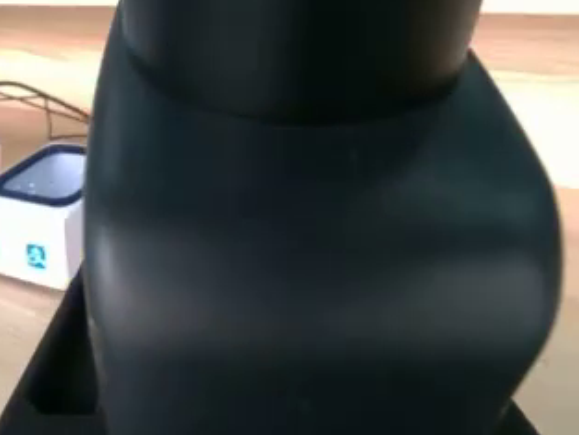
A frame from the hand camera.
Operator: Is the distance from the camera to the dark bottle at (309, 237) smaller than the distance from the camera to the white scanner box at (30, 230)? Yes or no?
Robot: Yes
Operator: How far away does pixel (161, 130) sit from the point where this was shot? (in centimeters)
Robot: Pixel (161, 130) sits about 5.3 cm away.
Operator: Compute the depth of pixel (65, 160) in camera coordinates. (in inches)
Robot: 18.5 in from the camera.
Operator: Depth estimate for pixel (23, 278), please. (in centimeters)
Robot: Looks like 40.4 cm.
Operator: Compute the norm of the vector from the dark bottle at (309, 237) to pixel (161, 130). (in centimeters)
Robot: Close to 1.6 cm.
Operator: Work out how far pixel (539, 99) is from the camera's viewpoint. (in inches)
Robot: Around 21.0 in.
